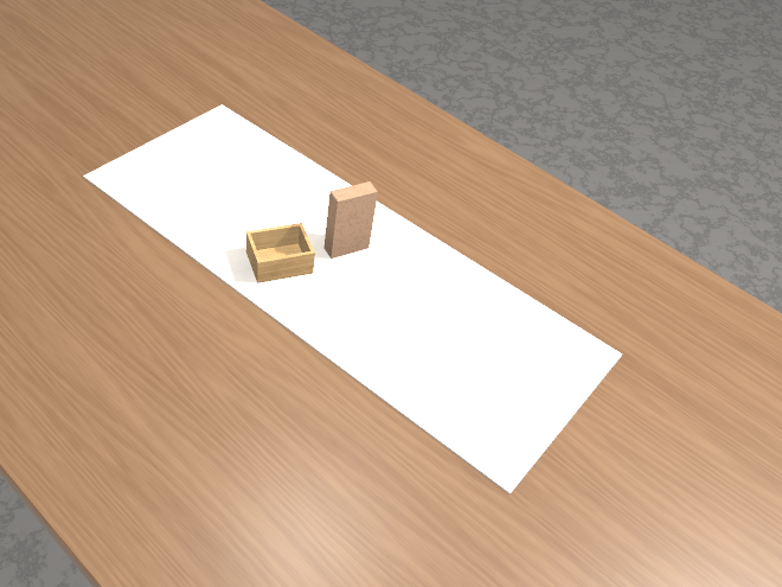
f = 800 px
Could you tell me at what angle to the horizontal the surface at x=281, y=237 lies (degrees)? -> 90°.
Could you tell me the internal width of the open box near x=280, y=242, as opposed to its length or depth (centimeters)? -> 4.8 cm.
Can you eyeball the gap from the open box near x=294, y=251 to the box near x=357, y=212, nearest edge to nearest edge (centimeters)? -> 2.7 cm.
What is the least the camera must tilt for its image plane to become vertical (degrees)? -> 46°.
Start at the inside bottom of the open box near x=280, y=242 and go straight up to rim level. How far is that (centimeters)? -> 3.2 cm.
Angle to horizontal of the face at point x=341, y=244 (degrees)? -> 90°.
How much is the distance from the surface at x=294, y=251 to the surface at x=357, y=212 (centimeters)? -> 10.0 cm.
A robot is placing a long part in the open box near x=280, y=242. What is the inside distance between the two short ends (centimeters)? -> 6.4 cm.
